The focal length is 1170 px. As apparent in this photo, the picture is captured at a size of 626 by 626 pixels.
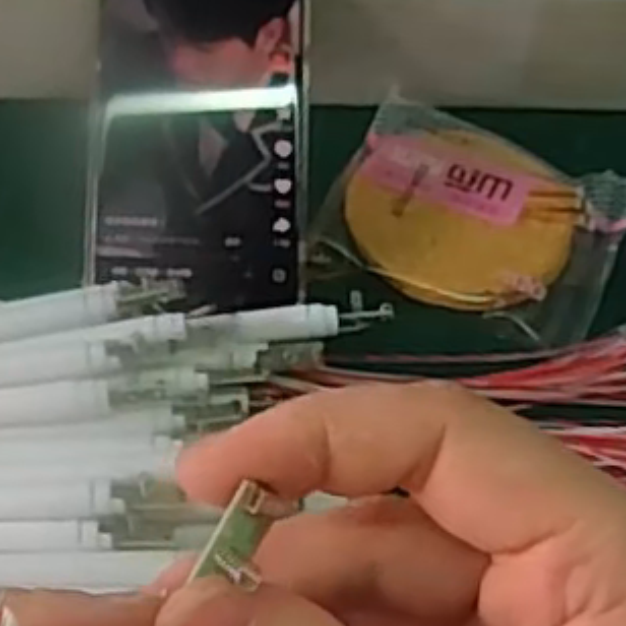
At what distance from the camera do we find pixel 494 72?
49.3 cm

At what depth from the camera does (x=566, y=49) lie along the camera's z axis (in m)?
0.485

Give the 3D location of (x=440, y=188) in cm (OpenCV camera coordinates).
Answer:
(4.9, -4.8, 46.0)

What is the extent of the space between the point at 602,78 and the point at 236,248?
0.184 metres

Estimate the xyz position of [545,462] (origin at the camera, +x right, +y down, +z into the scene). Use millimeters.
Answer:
(32, 21, 164)

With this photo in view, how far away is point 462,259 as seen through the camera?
0.437 m

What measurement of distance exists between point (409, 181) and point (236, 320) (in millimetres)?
112

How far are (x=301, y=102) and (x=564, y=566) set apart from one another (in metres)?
0.290

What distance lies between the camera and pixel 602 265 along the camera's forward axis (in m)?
0.443

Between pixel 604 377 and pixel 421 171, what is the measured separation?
0.355ft

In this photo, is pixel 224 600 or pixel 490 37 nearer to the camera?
pixel 224 600

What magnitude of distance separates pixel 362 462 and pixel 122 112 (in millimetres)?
275

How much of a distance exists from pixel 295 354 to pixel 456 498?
22.3 cm

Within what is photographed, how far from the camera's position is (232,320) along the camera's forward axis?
384mm

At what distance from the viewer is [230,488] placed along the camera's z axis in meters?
0.164

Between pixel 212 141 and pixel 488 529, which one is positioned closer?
pixel 488 529

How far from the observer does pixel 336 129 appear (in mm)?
476

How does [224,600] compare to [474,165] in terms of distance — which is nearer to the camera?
[224,600]

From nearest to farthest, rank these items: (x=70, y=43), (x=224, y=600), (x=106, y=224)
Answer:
(x=224, y=600) < (x=106, y=224) < (x=70, y=43)

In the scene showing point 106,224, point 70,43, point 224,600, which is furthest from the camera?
point 70,43

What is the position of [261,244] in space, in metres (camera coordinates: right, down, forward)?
(-0.019, -0.024, 0.418)

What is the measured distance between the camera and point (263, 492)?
0.165 metres

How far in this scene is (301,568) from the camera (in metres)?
0.174
